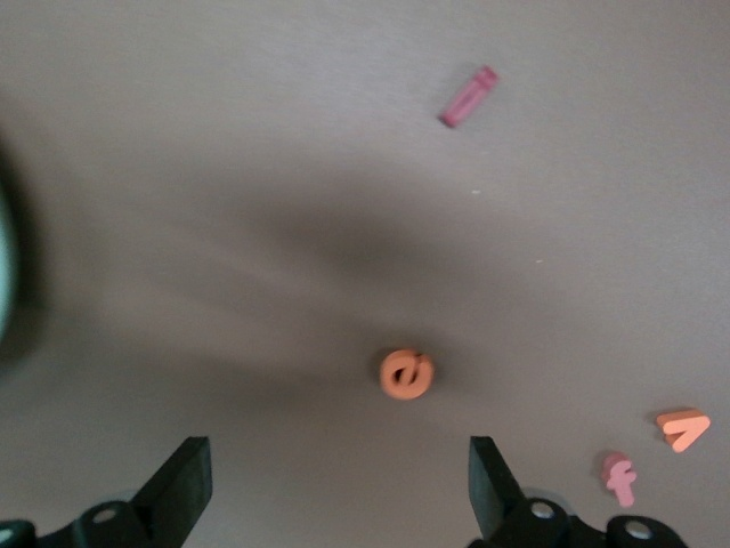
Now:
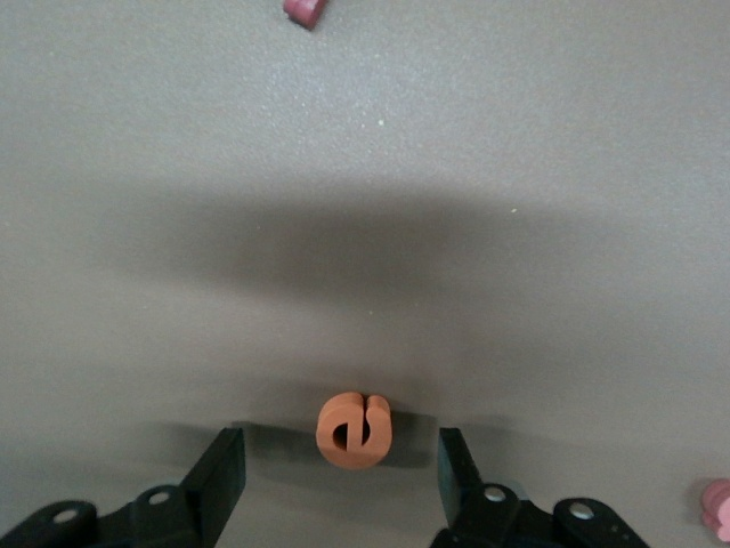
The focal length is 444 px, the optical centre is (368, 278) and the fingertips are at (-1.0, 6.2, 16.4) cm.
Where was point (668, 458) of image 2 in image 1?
[591, 432]
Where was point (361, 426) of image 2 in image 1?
[412, 371]
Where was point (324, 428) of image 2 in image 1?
[388, 369]
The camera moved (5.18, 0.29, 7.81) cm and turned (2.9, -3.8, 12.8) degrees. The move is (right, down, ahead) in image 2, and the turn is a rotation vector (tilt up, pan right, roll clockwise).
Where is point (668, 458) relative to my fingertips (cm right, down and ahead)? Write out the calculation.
In image 1: (591, 432)
Lens distortion: small
With the camera's turn undone = (591, 432) rotated by (-2.9, 3.8, -12.8) degrees = (666, 404)
Parallax in y = 404 - 458 = -54 px
Pixels from centre = 404 - 278 = 126 px
Depth = (focal length × move down - pixels from centre × move ahead) / parallax = (444 × 0.29 - 126 × 7.81) / (-54) = (128.76 - 984.06) / (-54) = -855.3 / (-54) = 15.8 cm
Right of the camera ≈ 10.8 cm
Down from the camera ≈ 6.5 cm
From the fingertips = (right, down, depth) - fingertips = (10.8, 6.5, 15.8) - (-1.0, 6.2, 16.4) = (11.8, 0.3, -0.6) cm
If I closed now, would that point be between the fingertips? no
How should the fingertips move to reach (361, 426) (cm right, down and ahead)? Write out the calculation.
In image 1: (412, 371)
Lens distortion: small
With the camera's turn undone = (412, 371) rotated by (-2.9, 3.8, -12.8) degrees = (465, 380)
Parallax in x = 465 - 361 = 104 px
Pixels from centre = 465 - 368 = 97 px
Depth = (focal length × move right - pixels from centre × move ahead) / parallax = (444 × 5.18 - 97 × 7.81) / 104 = (2299.92 - 757.57) / 104 = 1542.35 / 104 = 14.8 cm
Right of the camera = (x - centre x) × depth / focal length = (361 - 368) × 14.8 / 444 = -0.2 cm
Down from the camera = (y - centre y) × depth / focal length = (426 - 278) × 14.8 / 444 = 4.9 cm
From the fingertips = (right, down, depth) - fingertips = (-0.2, 4.9, 14.8) - (-1.0, 6.2, 16.4) = (0.8, -1.3, -1.6) cm
If I closed now, would that point be between the fingertips? maybe
